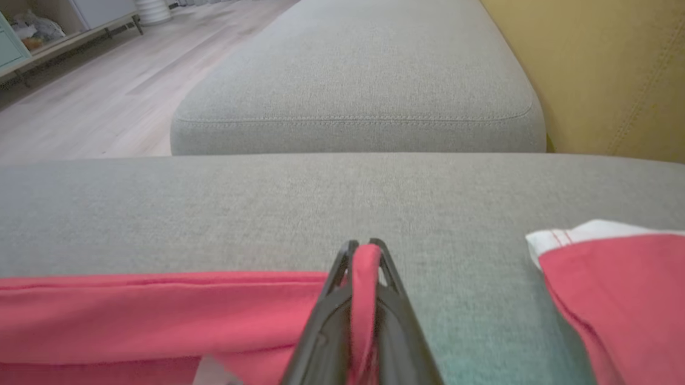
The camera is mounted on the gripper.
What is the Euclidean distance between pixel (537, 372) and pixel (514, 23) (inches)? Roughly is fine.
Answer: about 28 inches
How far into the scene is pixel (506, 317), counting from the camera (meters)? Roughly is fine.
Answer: about 0.13 meters
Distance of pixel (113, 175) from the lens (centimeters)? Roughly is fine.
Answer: about 28 centimeters
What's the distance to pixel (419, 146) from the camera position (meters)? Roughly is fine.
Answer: about 0.38 meters
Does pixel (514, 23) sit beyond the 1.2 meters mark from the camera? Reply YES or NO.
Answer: NO
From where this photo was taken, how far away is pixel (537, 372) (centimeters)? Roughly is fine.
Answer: about 11 centimeters
